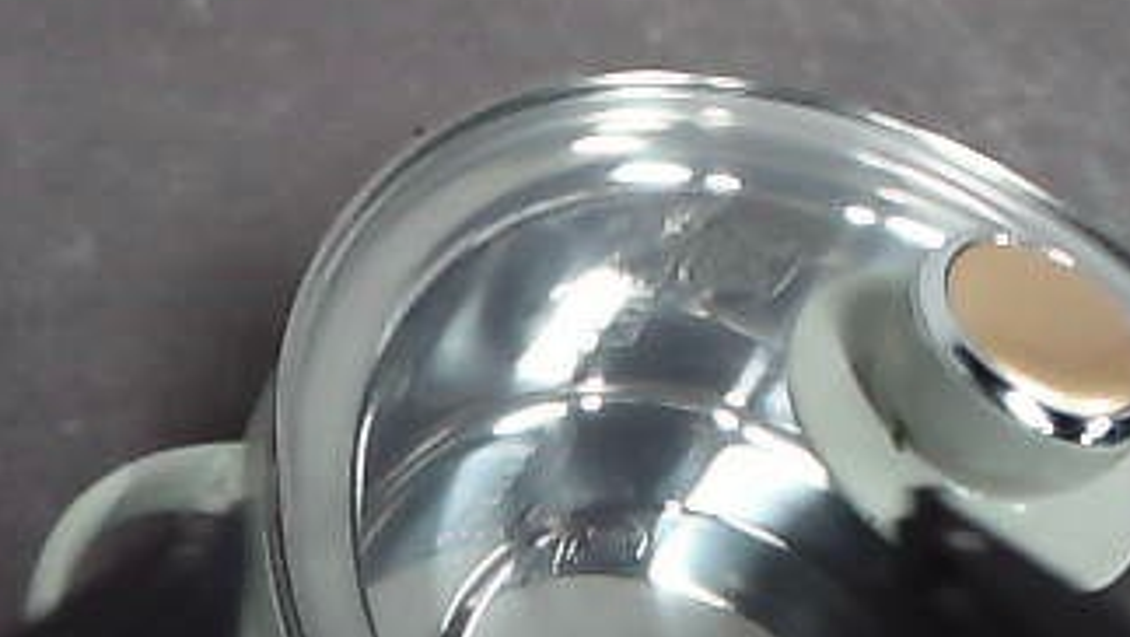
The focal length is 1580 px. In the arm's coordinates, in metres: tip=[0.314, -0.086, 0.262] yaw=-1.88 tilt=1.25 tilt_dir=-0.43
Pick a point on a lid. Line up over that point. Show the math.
Lid: pixel (830, 505)
Where the gripper would land: below the image
Gap right in the image ≈ 0.077 m
Gap up in the image ≈ 0.097 m
Image right, in the arm's axes = (cos(yaw), sin(yaw)) = (cos(-1.88), sin(-1.88)) = (-0.304, -0.953)
Image up, in the arm's axes = (-sin(yaw), cos(yaw)) = (0.953, -0.304)
Move = gap right · image right + gap up · image up = 0.077 · (-0.304, -0.953) + 0.097 · (0.953, -0.304) = (0.069, -0.103) m
New position = tip + move = (0.314, -0.086) + (0.069, -0.103) = (0.383, -0.189) m
Length of the move = √(0.069² + (-0.103)²) = 0.124 m
Already lined up (within 0.02 m)? 0.124 ≥ 0.02, so no
